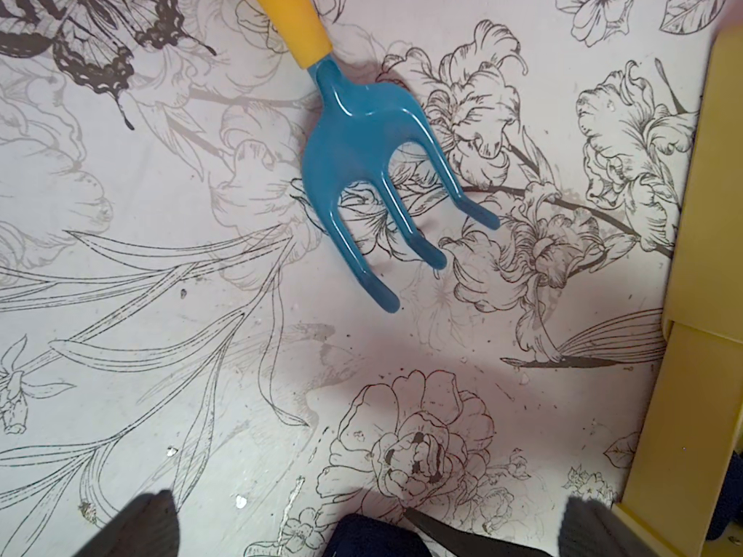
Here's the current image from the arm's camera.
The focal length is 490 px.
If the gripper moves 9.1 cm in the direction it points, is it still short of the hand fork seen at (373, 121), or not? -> yep
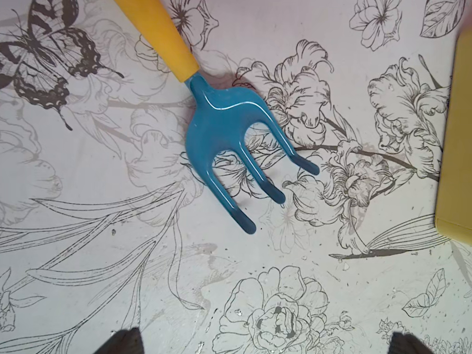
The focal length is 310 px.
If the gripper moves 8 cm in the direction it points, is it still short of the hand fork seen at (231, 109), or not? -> yep
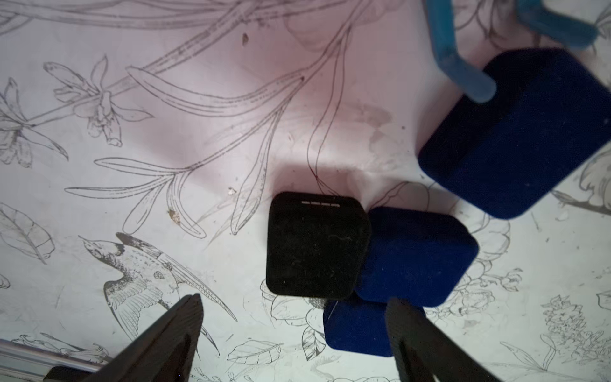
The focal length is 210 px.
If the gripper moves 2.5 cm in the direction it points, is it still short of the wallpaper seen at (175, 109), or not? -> yep
